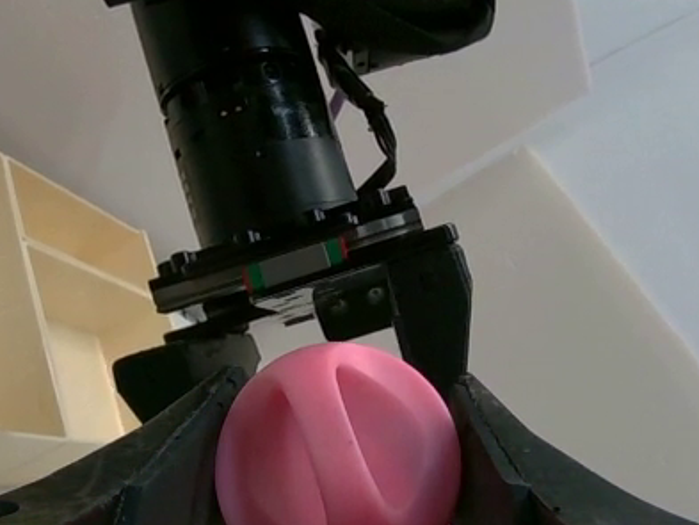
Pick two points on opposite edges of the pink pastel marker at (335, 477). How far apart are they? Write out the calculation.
Actual size ≈ 4.0 cm
Edges: (220, 435), (449, 519)
Apparent size = √((449 - 220)² + (519 - 435)²) = 244 px
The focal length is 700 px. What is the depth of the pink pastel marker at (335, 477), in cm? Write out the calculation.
Depth = focal length · actual size / apparent size = 700 · 4.0 / 244 = 11.5 cm
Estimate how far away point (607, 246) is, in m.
0.778
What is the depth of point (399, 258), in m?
0.197
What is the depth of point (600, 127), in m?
0.855
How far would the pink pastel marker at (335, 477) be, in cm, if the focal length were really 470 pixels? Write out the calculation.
Depth = focal length · actual size / apparent size = 470 · 4.0 / 244 = 7.7 cm
